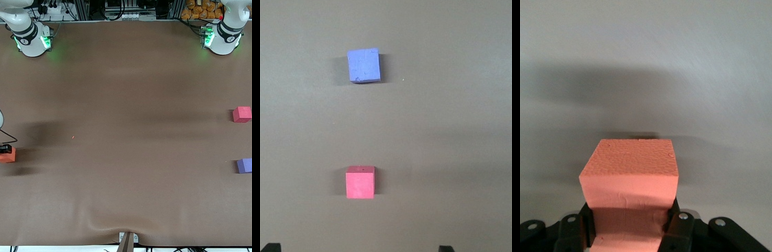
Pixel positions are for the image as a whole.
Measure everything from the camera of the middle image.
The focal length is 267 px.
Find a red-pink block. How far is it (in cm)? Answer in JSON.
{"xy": [361, 182], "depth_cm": 57.4}
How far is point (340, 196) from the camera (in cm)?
64.4
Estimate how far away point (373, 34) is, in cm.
56.4
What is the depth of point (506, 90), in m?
0.58
